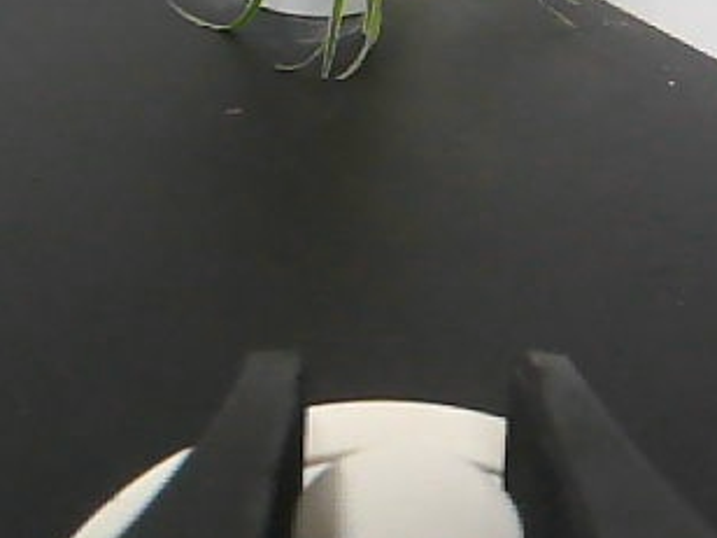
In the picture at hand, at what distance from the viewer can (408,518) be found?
10.9 cm

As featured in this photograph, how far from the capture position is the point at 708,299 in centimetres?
70.3

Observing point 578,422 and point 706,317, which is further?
point 706,317

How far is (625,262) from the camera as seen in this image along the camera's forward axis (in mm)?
736

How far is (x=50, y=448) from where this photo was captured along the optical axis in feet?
1.826

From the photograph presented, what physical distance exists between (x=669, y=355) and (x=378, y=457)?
56.2 cm

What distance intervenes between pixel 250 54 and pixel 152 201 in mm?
284

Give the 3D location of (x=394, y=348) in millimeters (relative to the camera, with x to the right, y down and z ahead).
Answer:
(20, 43, 638)

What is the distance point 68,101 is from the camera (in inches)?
35.34

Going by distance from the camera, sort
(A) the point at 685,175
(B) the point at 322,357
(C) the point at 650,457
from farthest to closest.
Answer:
(A) the point at 685,175 → (B) the point at 322,357 → (C) the point at 650,457

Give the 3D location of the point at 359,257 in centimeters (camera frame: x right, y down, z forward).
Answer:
(0.1, -0.7, 72.1)

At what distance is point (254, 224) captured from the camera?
2.454ft

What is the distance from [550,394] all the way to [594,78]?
94.5 centimetres

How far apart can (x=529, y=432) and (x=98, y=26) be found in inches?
39.40

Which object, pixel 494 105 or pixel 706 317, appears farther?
pixel 494 105

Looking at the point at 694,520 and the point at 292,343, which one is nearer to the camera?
the point at 694,520

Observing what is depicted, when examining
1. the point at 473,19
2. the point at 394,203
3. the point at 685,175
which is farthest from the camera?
the point at 473,19

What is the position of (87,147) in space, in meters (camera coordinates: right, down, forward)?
(-0.195, -0.088, 0.833)

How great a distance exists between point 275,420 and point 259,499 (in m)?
0.014

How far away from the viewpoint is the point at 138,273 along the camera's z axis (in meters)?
0.691

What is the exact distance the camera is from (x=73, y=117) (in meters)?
0.873

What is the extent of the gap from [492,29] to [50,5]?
1.402ft

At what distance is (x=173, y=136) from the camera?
85.6 cm
